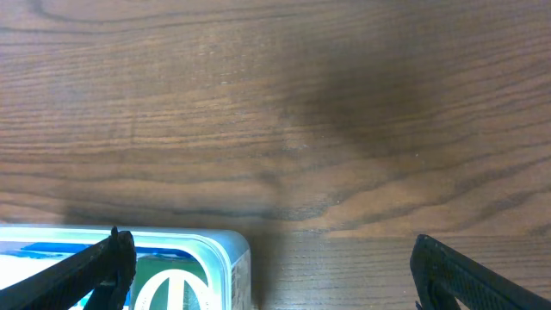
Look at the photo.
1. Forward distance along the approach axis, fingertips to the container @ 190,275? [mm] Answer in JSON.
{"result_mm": 53}
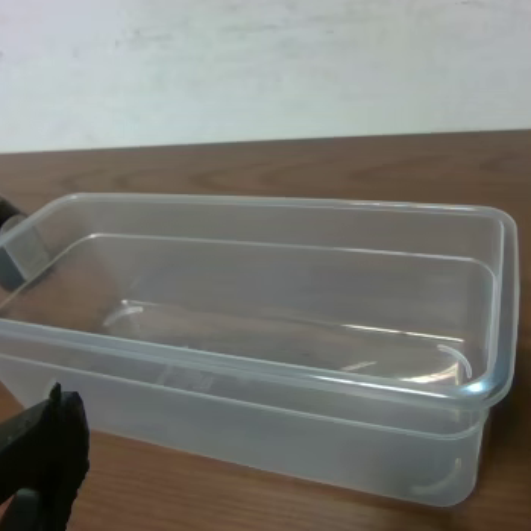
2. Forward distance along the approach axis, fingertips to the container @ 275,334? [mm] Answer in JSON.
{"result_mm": 223}
